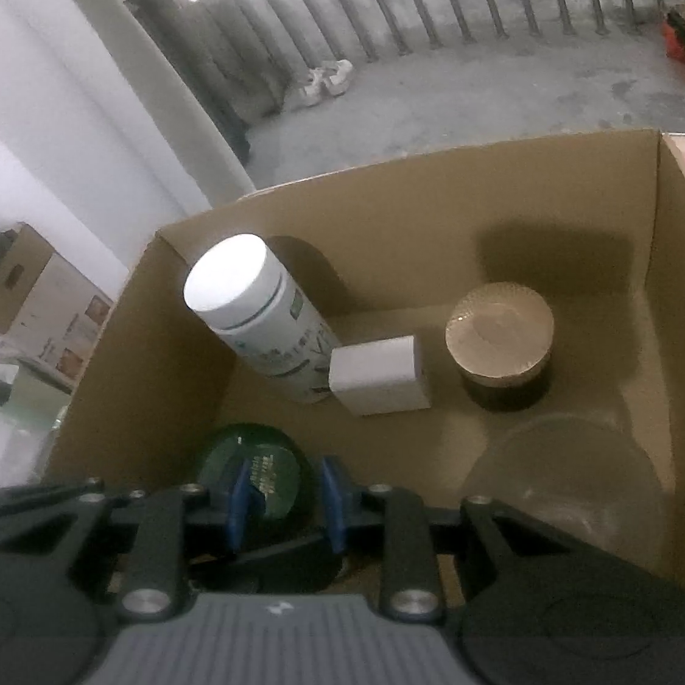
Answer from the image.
**relative to the cardboard box @ x=600, y=221, is the white block @ x=373, y=377 left or right in the picture?
(1) left
(2) right**
(1)

**Is the white block @ x=373, y=377 less wide than 1 in?
(1) Yes
(2) No**
(2)

**The white block @ x=373, y=377 is the goal: which vertical direction on screen gets the cardboard box @ x=600, y=221 there?
(1) down
(2) up**
(1)

